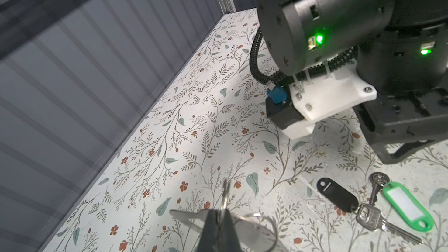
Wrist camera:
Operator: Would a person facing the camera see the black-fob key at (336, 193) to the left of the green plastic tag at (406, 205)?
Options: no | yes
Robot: no
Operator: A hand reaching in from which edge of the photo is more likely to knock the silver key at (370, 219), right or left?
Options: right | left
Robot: right
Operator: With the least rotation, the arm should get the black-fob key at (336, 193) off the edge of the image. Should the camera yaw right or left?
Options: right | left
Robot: left
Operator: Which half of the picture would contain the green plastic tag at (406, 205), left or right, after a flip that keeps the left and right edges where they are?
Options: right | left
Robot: right
